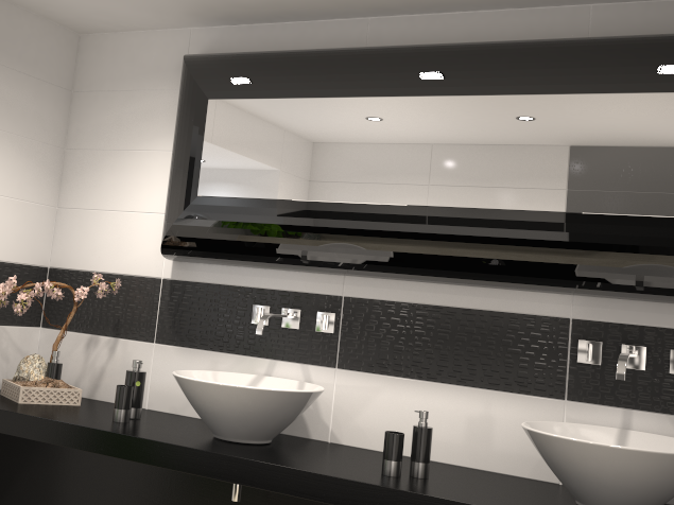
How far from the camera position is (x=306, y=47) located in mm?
3864

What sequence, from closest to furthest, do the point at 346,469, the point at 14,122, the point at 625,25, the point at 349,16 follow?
1. the point at 346,469
2. the point at 625,25
3. the point at 349,16
4. the point at 14,122

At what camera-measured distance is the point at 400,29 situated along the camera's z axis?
3.70 m

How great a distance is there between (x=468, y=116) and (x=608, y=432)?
114cm

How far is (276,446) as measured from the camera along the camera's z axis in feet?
11.2

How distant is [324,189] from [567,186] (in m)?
0.87

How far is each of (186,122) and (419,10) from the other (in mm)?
1033

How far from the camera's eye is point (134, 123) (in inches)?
165

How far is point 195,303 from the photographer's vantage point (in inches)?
156

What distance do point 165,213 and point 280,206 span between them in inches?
22.8

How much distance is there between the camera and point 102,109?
4271mm

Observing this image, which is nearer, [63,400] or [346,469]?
[346,469]

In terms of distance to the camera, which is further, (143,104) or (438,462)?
(143,104)

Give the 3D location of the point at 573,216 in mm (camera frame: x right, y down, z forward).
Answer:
(761, -118, 3107)

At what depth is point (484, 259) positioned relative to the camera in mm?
3259

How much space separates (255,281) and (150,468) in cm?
85

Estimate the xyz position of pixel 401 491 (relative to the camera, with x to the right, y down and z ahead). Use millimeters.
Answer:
(186, 698, 2835)

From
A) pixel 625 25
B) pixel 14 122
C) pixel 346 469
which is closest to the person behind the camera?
pixel 346 469

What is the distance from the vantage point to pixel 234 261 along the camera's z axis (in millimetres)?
3780

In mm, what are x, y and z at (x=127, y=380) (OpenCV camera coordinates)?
(-816, 499, 3660)

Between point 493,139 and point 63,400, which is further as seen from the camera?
point 63,400

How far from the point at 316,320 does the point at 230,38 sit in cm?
129

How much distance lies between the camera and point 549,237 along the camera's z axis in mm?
3142
